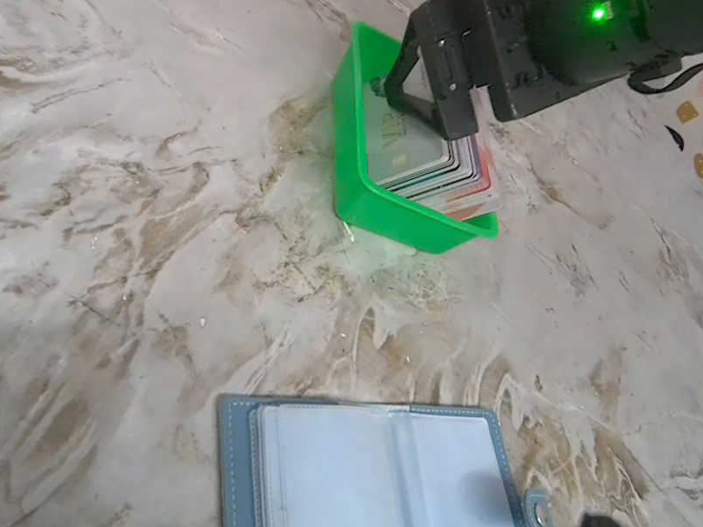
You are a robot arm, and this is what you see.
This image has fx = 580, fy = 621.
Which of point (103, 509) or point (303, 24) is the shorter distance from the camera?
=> point (103, 509)
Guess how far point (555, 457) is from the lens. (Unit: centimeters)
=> 34.9
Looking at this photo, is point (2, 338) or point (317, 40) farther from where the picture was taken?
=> point (317, 40)
